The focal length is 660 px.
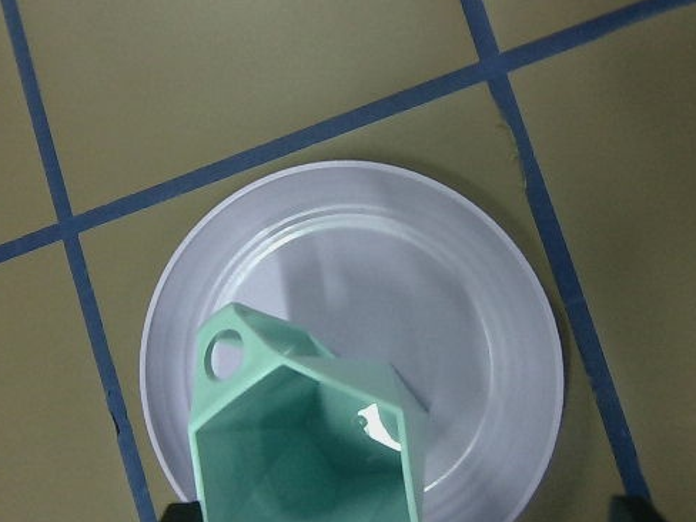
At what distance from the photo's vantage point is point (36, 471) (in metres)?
0.368

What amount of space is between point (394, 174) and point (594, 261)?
3.97 inches

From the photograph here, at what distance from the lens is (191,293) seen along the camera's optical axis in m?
0.332

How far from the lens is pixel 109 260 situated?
0.361 m

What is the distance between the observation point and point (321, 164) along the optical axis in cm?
31.1

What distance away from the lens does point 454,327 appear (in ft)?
1.025

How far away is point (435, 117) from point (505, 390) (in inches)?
5.29

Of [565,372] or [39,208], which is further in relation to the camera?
[39,208]

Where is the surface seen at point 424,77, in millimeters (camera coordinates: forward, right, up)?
(324, 37, 90)

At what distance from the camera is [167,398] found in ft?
1.091

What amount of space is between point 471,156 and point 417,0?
0.268 feet

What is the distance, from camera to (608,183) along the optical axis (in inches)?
11.97

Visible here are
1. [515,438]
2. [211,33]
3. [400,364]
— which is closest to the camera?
[515,438]

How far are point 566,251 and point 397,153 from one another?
0.308 feet

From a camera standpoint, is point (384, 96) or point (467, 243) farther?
point (384, 96)

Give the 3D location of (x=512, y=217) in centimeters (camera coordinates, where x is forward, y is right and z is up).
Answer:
(31.3, 7.8, 2.1)

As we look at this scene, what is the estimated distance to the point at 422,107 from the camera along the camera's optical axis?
32.4cm

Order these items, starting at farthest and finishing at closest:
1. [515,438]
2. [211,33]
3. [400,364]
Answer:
[211,33] → [400,364] → [515,438]

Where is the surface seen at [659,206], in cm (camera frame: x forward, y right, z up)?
(29.9, 14.2, 2.5)

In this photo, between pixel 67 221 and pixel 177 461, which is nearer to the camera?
pixel 177 461

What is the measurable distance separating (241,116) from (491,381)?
0.603ft

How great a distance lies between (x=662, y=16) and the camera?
0.987ft

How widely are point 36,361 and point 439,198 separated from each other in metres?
0.242
